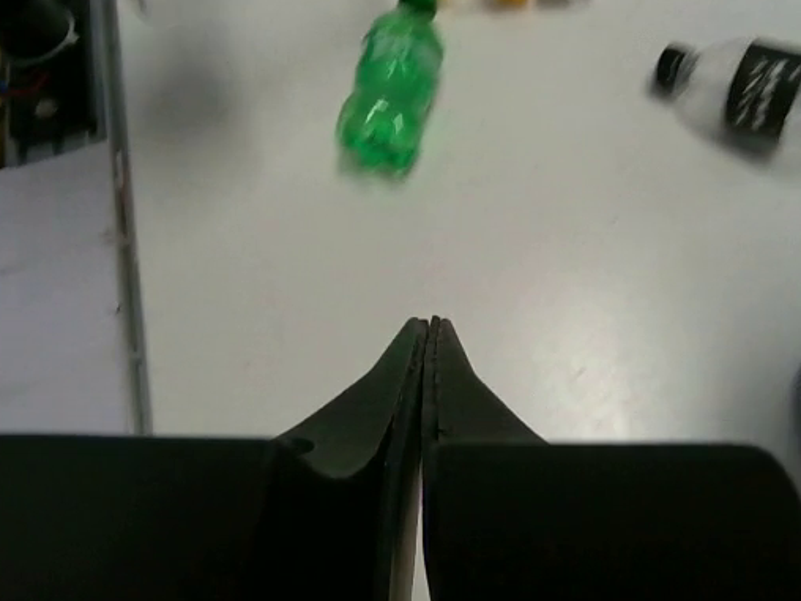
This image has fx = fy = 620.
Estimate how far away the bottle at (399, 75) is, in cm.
46.5
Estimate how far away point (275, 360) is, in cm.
41.6
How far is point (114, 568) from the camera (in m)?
0.030
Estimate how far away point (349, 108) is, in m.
0.444
